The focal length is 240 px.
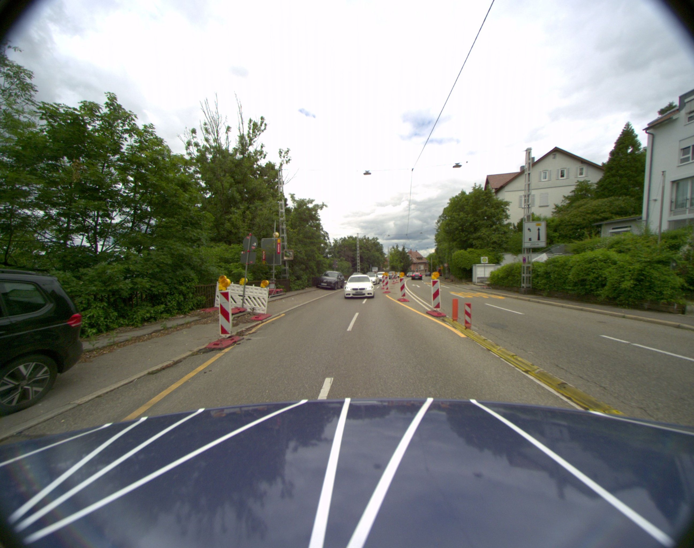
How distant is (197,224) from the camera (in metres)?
8.72

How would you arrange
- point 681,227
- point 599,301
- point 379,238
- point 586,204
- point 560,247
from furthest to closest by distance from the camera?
point 379,238 > point 586,204 > point 560,247 > point 681,227 > point 599,301

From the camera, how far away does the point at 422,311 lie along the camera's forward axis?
34.0 ft

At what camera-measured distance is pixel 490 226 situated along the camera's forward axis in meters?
31.0

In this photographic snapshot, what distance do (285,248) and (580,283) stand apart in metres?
19.8

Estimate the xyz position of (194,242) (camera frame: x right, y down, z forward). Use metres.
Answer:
(-5.08, -1.14, 8.05)

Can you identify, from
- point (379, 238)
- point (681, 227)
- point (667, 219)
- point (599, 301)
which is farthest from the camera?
point (379, 238)

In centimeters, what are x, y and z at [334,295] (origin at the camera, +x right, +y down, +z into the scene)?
(-101, 141, 1826)

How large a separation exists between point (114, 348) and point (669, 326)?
47.1ft

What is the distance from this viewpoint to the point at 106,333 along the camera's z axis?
19.0 feet

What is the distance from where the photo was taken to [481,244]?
30.2 meters

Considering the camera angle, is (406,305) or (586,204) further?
(586,204)

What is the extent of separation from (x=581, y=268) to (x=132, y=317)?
17276mm

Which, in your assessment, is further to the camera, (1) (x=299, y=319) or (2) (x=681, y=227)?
(2) (x=681, y=227)

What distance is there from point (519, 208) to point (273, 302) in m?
40.4

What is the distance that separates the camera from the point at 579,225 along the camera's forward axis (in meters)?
26.2

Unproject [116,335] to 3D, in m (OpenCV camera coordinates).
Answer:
(-5.70, 1.44, 5.99)

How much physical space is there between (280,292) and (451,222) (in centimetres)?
2669

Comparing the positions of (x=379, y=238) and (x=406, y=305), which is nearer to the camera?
(x=406, y=305)

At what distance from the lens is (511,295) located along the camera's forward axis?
1625 cm

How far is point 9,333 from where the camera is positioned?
2749 millimetres

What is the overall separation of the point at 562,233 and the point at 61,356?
36.6m

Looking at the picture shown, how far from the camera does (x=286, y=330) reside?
24.9ft
